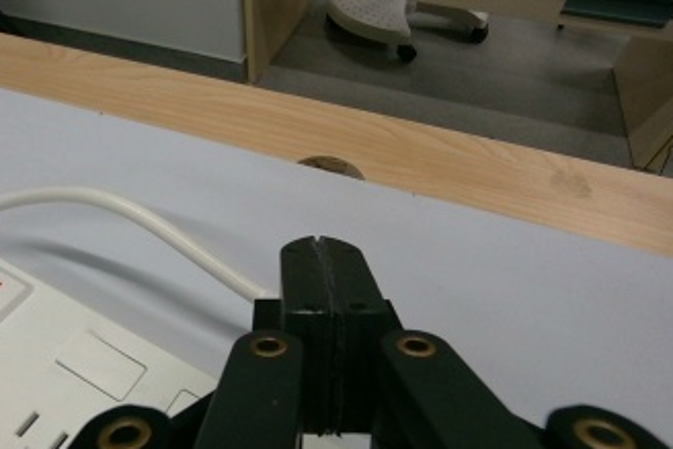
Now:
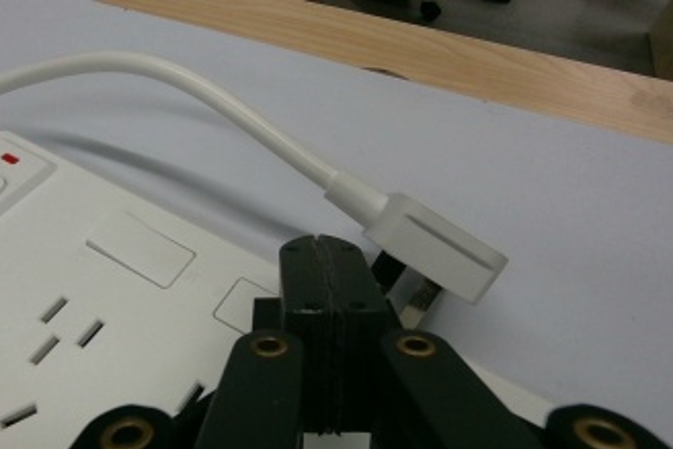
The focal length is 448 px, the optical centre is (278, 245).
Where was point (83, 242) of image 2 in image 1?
[52, 361]
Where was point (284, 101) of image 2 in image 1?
[237, 201]
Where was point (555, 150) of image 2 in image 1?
[471, 241]
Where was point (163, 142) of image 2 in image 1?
[129, 246]
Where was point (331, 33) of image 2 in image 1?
[287, 122]
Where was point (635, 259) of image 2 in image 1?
[531, 344]
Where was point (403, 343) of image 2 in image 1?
on the gripper
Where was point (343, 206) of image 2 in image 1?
hidden
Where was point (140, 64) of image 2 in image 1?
[102, 200]
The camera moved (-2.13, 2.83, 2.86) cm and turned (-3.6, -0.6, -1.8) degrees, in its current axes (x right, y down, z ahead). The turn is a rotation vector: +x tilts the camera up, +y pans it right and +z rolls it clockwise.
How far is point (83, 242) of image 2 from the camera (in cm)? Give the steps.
Same point in image 1: (52, 361)
Lens distortion: small
With the camera's turn undone = (52, 361) rotated by (3.6, 0.6, 1.8) degrees = (58, 324)
Disparity in y = 324 - 242 = 82 px
Pixels from centre = 324 - 245 = 79 px
Depth = (focal length * move down - pixels from centre * move ahead) / disparity = (448 * 2.83 - 79 * 2.86) / 82 = (1267.84 - 225.94) / 82 = 1041.9 / 82 = 12.7 cm
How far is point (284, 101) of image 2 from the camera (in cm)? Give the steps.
Same point in image 1: (237, 201)
Lens distortion: small
With the camera's turn undone = (237, 201) rotated by (3.6, 0.6, 1.8) degrees = (243, 171)
Disparity in y = 171 - 101 = 70 px
Pixels from centre = 171 - 245 = -74 px
Depth = (focal length * move down - pixels from centre * move ahead) / disparity = (448 * 2.83 - (-74) * 2.86) / 70 = (1267.84 - (-211.64)) / 70 = 1479.48 / 70 = 21.1 cm
